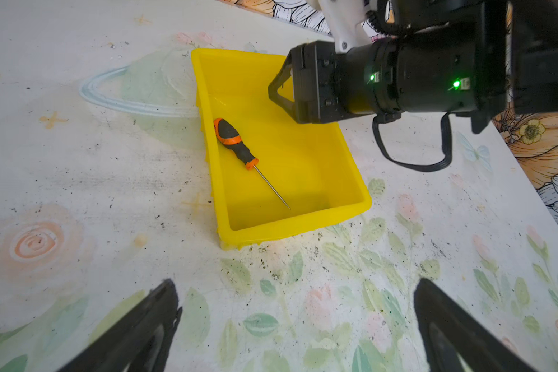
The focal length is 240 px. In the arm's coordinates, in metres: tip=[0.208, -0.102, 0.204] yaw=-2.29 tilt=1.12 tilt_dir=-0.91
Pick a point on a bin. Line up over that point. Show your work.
Bin: at (297, 226)
Where the gripper would land: (226, 325)
Offset right in the image ≈ 0.047 m
Offset up in the image ≈ 0.075 m
Image right, in the arm's axes = (cos(yaw), sin(yaw)) = (cos(-2.29), sin(-2.29)) = (-0.659, -0.752)
Image up, in the arm's axes = (-sin(yaw), cos(yaw)) = (0.752, -0.659)
Move = offset right · image right + offset up · image up = 0.047 · (-0.659, -0.752) + 0.075 · (0.752, -0.659) = (0.025, -0.085) m
Goal = tip + move = (0.208, -0.102) + (0.025, -0.085) = (0.233, -0.187) m
Length of the move = √(0.025² + (-0.085)²) = 0.089 m
Already lined up (within 0.02 m)? 0.089 ≥ 0.02, so no
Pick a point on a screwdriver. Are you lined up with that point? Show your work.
Screwdriver: at (235, 144)
Where the gripper would land: (226, 325)
Offset right in the image ≈ -0.022 m (measured in the arm's xy plane; from this camera angle, the point appears right of the landing spot)
Offset up in the image ≈ 0.196 m
Image right, in the arm's axes = (cos(yaw), sin(yaw)) = (cos(-2.29), sin(-2.29)) = (-0.659, -0.752)
Image up, in the arm's axes = (-sin(yaw), cos(yaw)) = (0.752, -0.659)
Move = offset right · image right + offset up · image up = -0.022 · (-0.659, -0.752) + 0.196 · (0.752, -0.659) = (0.162, -0.113) m
Goal = tip + move = (0.208, -0.102) + (0.162, -0.113) = (0.370, -0.215) m
Length of the move = √(0.162² + (-0.113)²) = 0.198 m
Lined up (within 0.02 m)? 0.198 ≥ 0.02, so no
